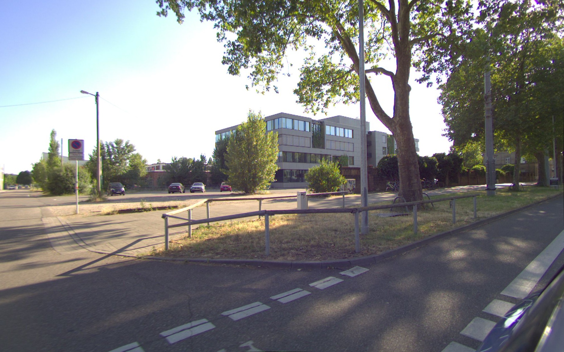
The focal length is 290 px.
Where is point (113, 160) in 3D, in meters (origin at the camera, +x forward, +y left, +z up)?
(54.18, 30.55, 2.23)

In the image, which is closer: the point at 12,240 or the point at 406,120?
the point at 12,240

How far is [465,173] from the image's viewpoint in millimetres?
43556

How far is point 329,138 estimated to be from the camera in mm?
76562

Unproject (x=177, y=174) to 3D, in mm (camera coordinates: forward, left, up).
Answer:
(61071, 21006, -398)

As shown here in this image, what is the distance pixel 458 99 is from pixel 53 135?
70.6 metres

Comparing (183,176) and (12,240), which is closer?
(12,240)

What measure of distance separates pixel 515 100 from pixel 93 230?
31196mm

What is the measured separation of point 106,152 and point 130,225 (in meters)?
52.2

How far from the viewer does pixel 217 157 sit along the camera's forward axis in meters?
75.3

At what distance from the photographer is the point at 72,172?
43.0 m

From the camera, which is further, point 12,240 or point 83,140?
point 83,140

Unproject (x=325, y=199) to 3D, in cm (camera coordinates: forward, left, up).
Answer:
(1832, -298, -162)

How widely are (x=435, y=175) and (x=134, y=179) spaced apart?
166 ft

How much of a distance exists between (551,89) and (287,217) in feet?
89.4

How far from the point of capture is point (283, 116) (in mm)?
66336

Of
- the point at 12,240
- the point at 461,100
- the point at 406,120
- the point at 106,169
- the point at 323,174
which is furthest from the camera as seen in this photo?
the point at 106,169

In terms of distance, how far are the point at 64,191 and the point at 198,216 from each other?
135ft

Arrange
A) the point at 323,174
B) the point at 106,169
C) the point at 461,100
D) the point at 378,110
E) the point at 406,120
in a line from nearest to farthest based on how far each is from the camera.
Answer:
the point at 406,120 < the point at 378,110 < the point at 323,174 < the point at 461,100 < the point at 106,169

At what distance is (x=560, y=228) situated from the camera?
7.98 metres

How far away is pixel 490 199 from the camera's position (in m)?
15.7

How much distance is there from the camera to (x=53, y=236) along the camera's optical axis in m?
8.19

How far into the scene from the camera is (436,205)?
13.3 m
